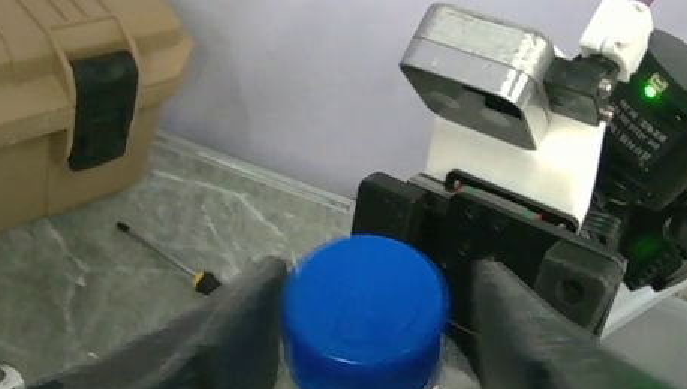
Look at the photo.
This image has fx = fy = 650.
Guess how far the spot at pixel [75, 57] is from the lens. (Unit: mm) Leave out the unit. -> 500
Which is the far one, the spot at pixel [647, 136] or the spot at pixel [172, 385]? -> spot at pixel [647, 136]
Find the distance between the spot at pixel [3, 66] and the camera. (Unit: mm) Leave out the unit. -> 469
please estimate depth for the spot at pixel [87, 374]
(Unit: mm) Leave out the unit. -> 86
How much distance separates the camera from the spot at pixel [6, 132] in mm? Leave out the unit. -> 480
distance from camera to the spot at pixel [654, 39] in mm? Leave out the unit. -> 242
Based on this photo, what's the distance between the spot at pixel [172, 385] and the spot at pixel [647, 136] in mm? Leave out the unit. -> 213
